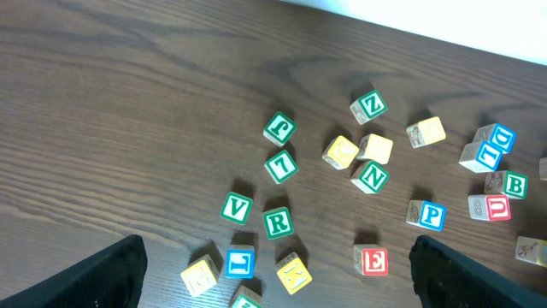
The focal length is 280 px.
Is it the surface at (x=73, y=234) or the surface at (x=375, y=46) that's farther from the camera? Use a full sentence.
Depth comparison of the surface at (x=73, y=234) and the surface at (x=375, y=46): the farther is the surface at (x=375, y=46).
Estimate the distance from the camera to the surface at (x=469, y=28). Roughly is fine. Use a full sentence.
The surface at (x=469, y=28) appears at a camera distance of 37 centimeters.
What's the camera depth reading for the surface at (x=219, y=151)? Roughly is fine. Use a full sentence.
In this image, the depth of the surface at (x=219, y=151) is roughly 36 centimeters.
how far away is the surface at (x=452, y=208) from the camera in this shot
Roughly is fine. Use a full sentence.
The range from the camera to the surface at (x=452, y=208) is 37 centimeters.
What distance separates the surface at (x=232, y=52) from the camera? Roughly is fine. Use a full sentence.
Along the camera's viewing axis, the surface at (x=232, y=52) is 38 centimeters out.
How far back from the lens is the surface at (x=281, y=253)? Roughly is fine. Use a full sentence.
The camera sees the surface at (x=281, y=253) at a depth of 34 centimeters.
